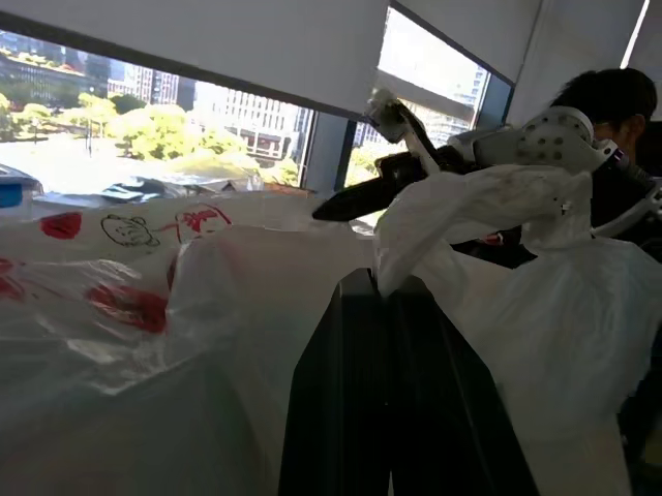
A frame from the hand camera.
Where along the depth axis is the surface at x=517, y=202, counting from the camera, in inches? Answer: 3.9 inches
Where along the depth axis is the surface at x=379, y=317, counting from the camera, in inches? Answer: 2.9 inches
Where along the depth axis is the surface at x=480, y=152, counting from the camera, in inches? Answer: 11.7 inches
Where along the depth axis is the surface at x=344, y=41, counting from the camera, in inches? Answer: 37.6 inches
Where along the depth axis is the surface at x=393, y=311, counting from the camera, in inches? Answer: 3.0 inches
